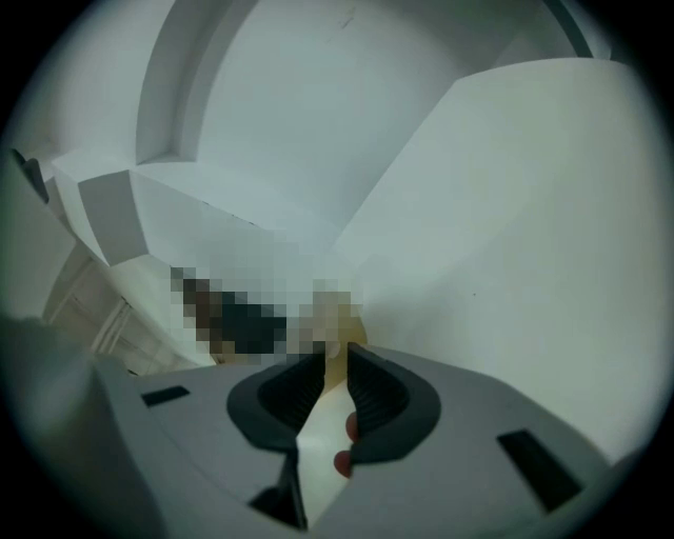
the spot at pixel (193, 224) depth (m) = 0.365
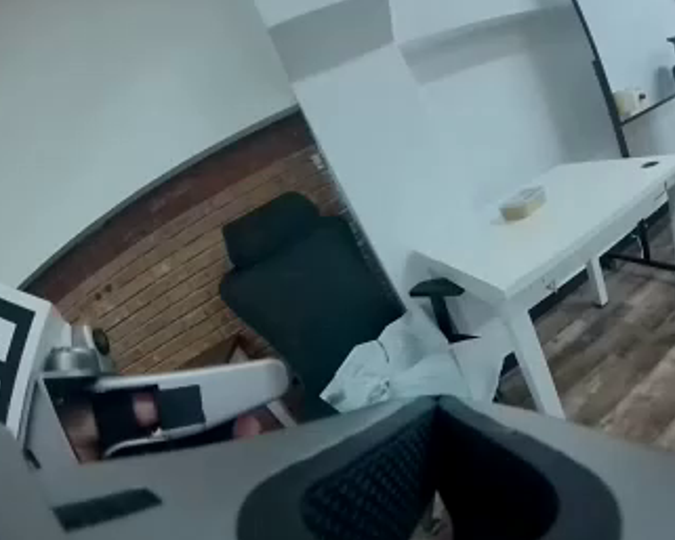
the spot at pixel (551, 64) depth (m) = 1.137
